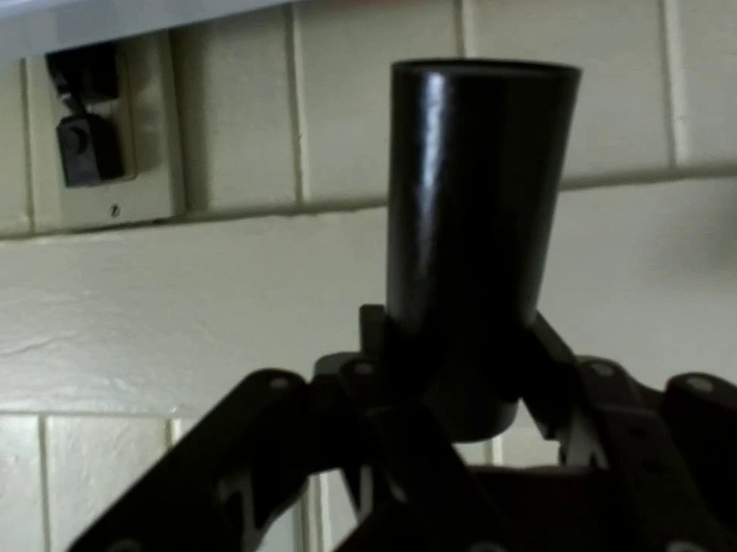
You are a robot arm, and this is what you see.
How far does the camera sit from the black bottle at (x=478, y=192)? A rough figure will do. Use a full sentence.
The depth of the black bottle at (x=478, y=192) is 121 millimetres.

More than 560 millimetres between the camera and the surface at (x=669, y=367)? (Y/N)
N

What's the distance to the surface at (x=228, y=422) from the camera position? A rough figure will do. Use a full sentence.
Seen from the camera, the surface at (x=228, y=422) lies at a depth of 104 millimetres.

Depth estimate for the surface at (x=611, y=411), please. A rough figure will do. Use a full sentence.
Seen from the camera, the surface at (x=611, y=411) lies at a depth of 105 millimetres.

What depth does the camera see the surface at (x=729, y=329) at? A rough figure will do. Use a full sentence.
In camera coordinates, the surface at (x=729, y=329) has a depth of 228 millimetres.

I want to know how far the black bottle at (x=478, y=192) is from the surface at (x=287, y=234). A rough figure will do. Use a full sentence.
Taking depth into account, the black bottle at (x=478, y=192) and the surface at (x=287, y=234) are 161 millimetres apart.

